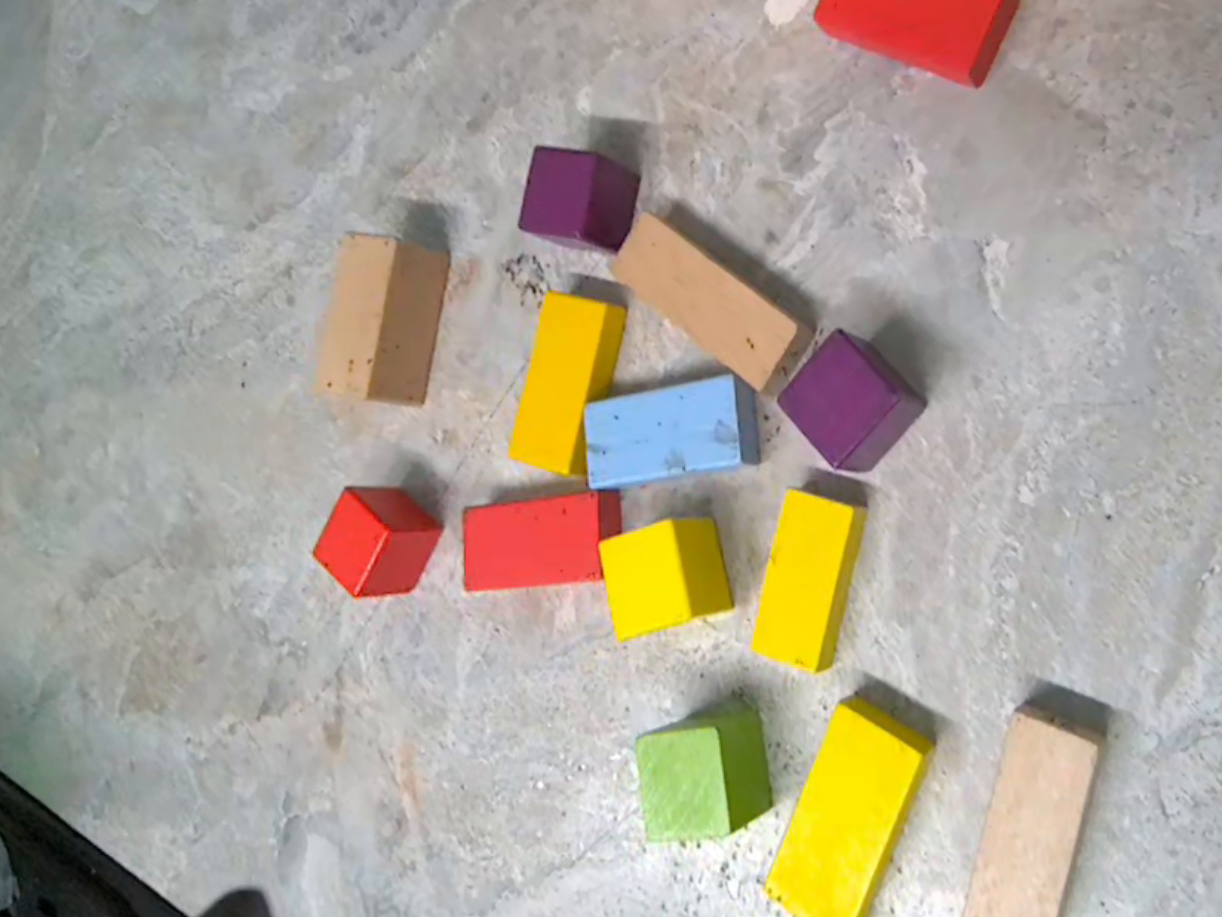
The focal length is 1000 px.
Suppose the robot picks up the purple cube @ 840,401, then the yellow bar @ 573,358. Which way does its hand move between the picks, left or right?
left
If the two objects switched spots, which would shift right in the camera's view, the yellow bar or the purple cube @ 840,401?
the yellow bar
